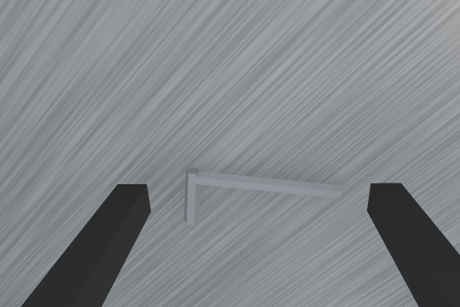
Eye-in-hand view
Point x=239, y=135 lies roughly 23 millimeters from the fingertips.
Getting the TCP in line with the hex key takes 4 millimeters to the left and 1 millimeter up.
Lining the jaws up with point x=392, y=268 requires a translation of 58 millimeters to the right and 42 millimeters down.
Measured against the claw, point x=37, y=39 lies left.
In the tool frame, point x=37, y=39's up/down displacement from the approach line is 51 millimeters up.
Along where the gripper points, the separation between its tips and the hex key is 7 millimeters.
